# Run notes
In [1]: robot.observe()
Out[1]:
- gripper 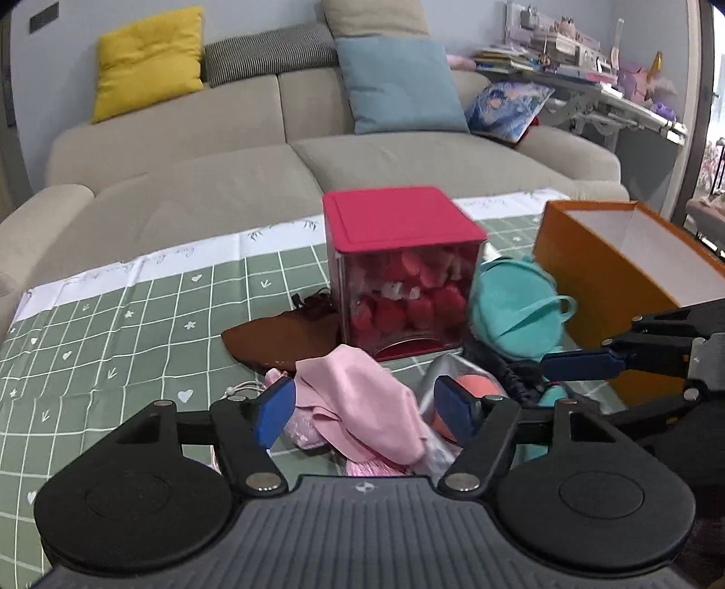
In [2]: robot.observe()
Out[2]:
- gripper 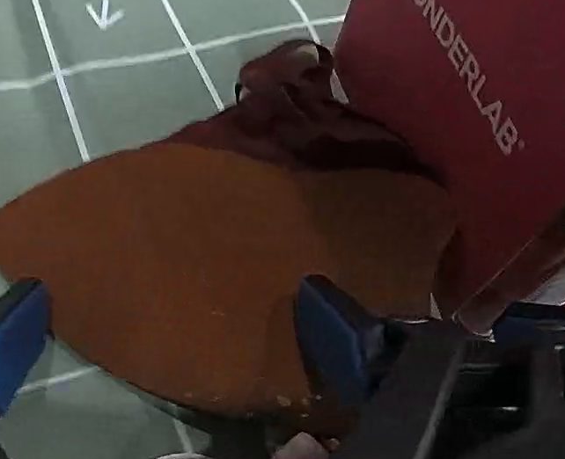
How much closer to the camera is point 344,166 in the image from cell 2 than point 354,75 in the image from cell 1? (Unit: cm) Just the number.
76
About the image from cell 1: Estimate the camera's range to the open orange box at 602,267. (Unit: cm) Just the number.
25
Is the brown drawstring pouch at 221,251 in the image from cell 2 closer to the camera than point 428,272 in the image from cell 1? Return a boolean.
True
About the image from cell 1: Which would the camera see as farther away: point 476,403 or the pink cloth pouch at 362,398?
pink cloth pouch at 362,398
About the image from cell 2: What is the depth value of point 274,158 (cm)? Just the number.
19
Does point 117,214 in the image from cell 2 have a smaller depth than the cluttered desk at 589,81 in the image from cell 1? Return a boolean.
True
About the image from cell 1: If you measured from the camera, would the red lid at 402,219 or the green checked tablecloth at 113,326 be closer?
red lid
